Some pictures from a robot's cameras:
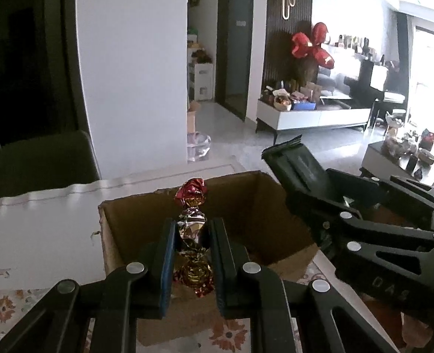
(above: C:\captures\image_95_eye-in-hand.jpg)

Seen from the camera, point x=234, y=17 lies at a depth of 253 cm.
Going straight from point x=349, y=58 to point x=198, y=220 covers 348 cm.
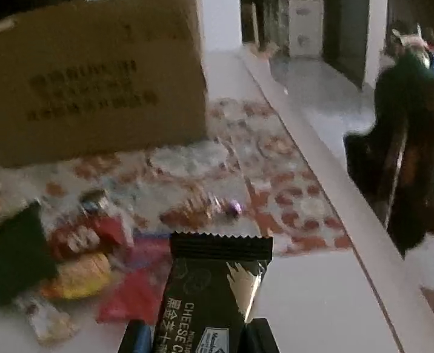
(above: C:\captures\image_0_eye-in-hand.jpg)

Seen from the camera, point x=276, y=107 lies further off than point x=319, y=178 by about 13 cm.
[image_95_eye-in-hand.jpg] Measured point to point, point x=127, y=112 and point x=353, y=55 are 313 cm apart.
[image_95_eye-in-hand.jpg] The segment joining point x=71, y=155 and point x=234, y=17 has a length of 297 cm.
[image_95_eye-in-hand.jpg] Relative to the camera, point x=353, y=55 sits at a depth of 251 cm.
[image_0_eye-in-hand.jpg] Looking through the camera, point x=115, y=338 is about 19 cm away.
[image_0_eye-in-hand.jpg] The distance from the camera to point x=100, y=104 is 34 cm.
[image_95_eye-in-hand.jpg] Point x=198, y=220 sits 12 cm from the camera.
